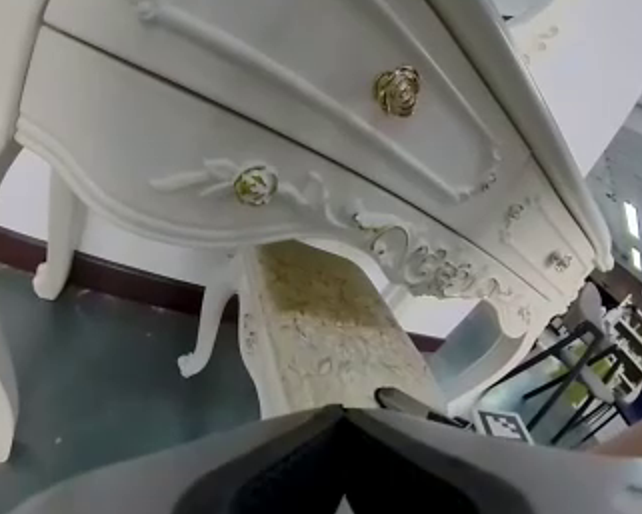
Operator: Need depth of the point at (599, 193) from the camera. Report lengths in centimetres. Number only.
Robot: 368.0
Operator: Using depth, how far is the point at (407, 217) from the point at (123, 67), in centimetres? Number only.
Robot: 23.7
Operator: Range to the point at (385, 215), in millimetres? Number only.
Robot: 255
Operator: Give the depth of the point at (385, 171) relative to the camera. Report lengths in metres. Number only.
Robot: 0.224
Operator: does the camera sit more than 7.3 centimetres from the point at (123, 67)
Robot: Yes
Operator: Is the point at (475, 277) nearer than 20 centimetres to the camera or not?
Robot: No
